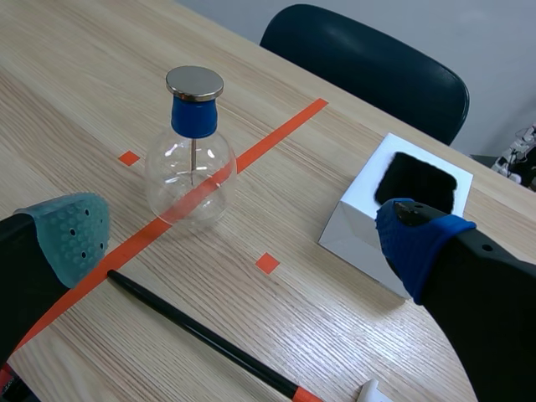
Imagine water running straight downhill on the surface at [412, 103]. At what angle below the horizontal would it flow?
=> 53°
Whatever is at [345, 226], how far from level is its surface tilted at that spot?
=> 89°
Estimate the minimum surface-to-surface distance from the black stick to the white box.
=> 6 in
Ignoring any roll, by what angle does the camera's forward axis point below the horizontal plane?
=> 50°
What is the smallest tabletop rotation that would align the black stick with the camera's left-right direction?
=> 30°
